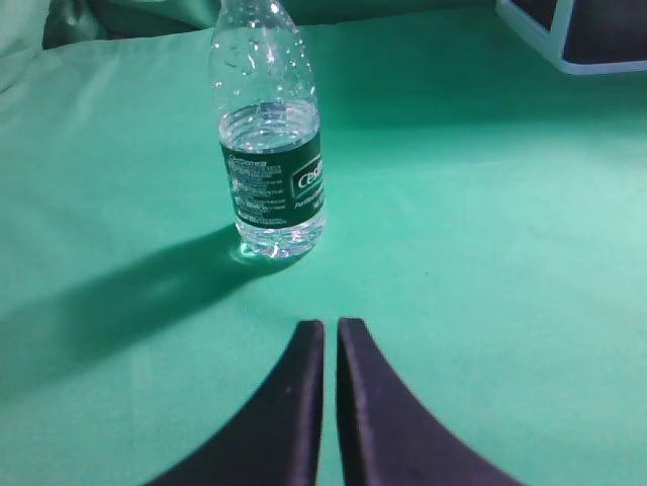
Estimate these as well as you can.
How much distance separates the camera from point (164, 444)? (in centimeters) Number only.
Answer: 23.5
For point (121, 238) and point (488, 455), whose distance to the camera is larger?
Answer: point (121, 238)
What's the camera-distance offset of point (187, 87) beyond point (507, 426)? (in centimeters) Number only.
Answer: 31.4
